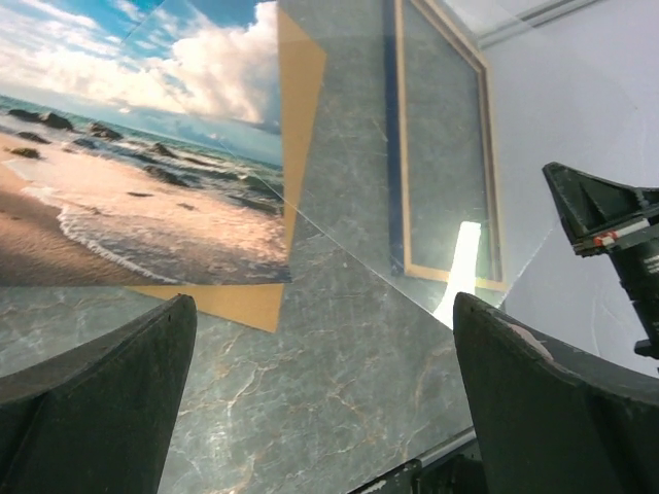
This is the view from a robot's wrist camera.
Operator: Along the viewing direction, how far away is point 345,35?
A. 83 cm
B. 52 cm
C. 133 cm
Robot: B. 52 cm
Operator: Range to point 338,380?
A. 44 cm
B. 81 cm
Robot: A. 44 cm
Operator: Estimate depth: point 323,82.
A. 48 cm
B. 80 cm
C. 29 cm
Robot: A. 48 cm
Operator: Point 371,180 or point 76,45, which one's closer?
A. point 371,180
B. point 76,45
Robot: B. point 76,45
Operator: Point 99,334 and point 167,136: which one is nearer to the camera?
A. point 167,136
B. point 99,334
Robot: B. point 99,334
